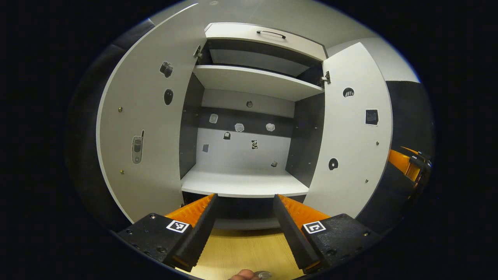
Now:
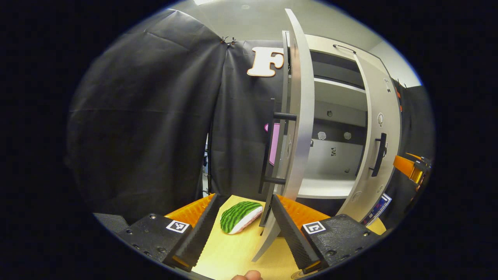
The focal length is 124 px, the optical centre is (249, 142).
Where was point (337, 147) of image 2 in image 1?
[259, 140]
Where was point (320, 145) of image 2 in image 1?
[237, 138]
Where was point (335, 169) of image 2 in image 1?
[258, 163]
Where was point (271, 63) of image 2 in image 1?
hidden
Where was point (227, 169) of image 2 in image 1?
hidden
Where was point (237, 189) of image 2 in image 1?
hidden
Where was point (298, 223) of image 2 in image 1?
on the gripper
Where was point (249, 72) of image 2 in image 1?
hidden
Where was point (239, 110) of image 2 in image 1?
hidden
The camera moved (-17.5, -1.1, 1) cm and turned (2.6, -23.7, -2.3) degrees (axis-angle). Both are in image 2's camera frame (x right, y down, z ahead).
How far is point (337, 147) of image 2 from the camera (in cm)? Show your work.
In image 1: (259, 140)
Lens distortion: too large to triangulate
Depth by eye ≈ 53.7 cm
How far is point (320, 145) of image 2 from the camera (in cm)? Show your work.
In image 1: (237, 138)
Lens distortion: too large to triangulate
Depth by eye ≈ 57.1 cm
